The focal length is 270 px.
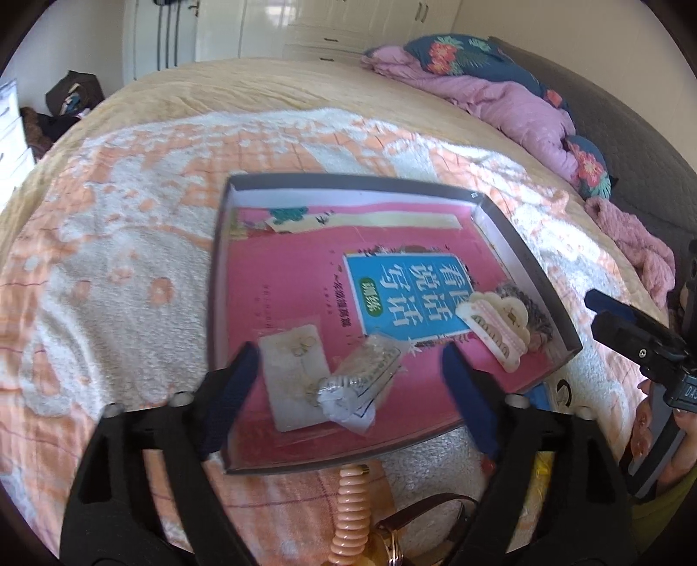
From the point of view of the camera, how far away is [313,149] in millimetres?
341

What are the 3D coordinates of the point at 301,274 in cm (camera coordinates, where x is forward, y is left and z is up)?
(20.4, 3.6, 0.3)

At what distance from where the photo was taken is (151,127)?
12.98 inches

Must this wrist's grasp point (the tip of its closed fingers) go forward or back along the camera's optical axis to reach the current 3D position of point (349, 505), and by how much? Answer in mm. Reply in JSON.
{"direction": "back", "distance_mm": 26}

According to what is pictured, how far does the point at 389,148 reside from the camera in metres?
0.383

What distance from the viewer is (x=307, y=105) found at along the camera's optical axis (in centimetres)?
49.5

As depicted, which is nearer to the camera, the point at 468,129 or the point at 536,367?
the point at 536,367

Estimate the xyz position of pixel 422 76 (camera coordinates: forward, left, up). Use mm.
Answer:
(1023, -372, 1003)

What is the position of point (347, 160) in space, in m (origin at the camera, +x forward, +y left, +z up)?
(0.342, 0.000, 0.160)

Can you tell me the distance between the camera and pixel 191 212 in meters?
0.223

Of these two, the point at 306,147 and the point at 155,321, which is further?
the point at 306,147

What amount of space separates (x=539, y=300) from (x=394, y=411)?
0.665 ft

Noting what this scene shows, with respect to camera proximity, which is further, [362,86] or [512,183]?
[362,86]

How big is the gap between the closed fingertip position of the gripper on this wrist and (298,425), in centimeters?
5.5

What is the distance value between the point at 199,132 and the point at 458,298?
16.86 inches

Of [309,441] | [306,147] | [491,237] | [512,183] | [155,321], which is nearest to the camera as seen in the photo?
[309,441]

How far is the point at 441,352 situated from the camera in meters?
0.189

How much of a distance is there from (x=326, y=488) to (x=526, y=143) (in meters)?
1.195

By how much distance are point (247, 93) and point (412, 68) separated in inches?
38.36

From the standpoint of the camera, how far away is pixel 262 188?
0.752 feet

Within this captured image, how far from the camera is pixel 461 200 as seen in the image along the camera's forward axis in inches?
11.91

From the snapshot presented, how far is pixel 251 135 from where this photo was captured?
339 millimetres

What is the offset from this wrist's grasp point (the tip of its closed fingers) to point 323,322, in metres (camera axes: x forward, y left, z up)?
(0.054, 0.017, 0.004)

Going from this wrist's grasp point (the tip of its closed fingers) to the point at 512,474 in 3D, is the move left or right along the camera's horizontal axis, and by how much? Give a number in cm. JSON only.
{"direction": "right", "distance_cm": 3.8}

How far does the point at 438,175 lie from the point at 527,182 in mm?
328

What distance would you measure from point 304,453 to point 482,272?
0.779 feet

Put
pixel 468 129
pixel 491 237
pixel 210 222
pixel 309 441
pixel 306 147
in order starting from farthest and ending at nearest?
pixel 468 129 → pixel 306 147 → pixel 491 237 → pixel 210 222 → pixel 309 441
